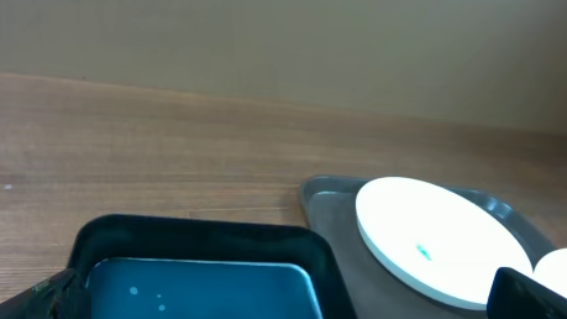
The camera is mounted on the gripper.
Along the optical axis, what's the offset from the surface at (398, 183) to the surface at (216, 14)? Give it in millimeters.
83 millimeters
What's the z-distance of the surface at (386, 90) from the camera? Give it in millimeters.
707 millimeters
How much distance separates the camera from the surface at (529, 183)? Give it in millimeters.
631 millimeters
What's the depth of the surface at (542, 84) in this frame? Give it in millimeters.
800 millimeters
